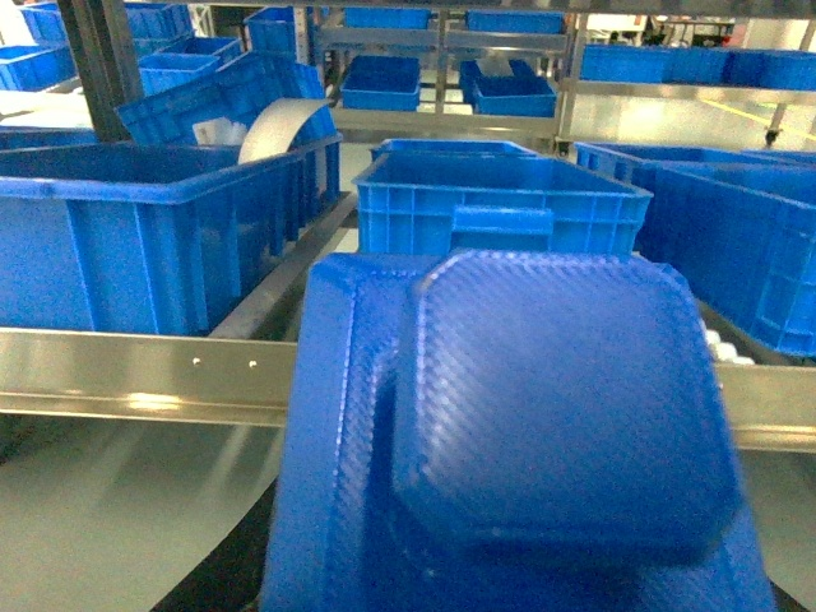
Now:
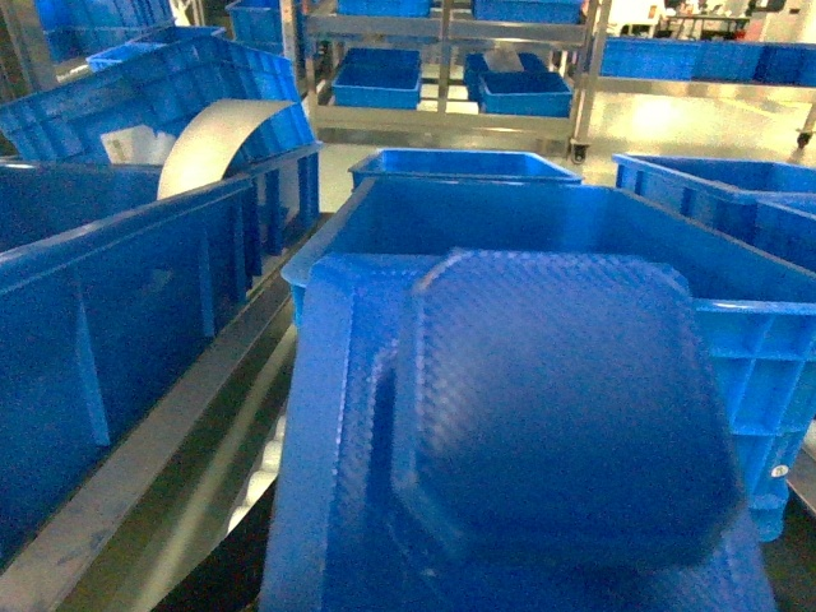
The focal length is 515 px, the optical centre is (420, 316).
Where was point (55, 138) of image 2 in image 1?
[161, 127]
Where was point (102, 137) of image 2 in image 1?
[194, 126]
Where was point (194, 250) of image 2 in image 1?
[274, 195]
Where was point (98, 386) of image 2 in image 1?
[238, 259]
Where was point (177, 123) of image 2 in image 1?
[248, 115]
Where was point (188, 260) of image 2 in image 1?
[271, 201]
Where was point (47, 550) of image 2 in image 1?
[230, 326]
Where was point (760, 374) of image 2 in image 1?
[597, 232]
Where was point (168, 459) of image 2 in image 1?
[278, 300]
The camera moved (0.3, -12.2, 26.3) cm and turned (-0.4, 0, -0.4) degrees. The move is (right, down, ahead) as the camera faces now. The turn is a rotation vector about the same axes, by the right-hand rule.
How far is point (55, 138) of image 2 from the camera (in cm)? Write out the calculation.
Same point in image 1: (161, 127)
Lens distortion: small
Corrected for the turn = (161, 127) rotated by (0.4, 0, 0.4) degrees = (162, 121)
Shift in x = 162 - 55 = 107 px
Pixels from centre = 162 - 420 = -258 px
Depth = (focal length · move right - pixels from centre · move ahead) / shift = (515 · 0.3 - (-258) · 26.3) / 107 = (154.5 - (-6785.4)) / 107 = 6939.9 / 107 = 64.9 cm
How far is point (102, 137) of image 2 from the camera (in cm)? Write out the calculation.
Same point in image 1: (194, 126)
Lens distortion: small
Corrected for the turn = (194, 126) rotated by (0.4, 0, 0.4) degrees = (195, 120)
Shift in x = 195 - 102 = 93 px
Pixels from centre = 195 - 420 = -225 px
Depth = (focal length · move right - pixels from centre · move ahead) / shift = (515 · 0.3 - (-225) · 26.3) / 93 = (154.5 - (-5917.5)) / 93 = 6072 / 93 = 65.3 cm
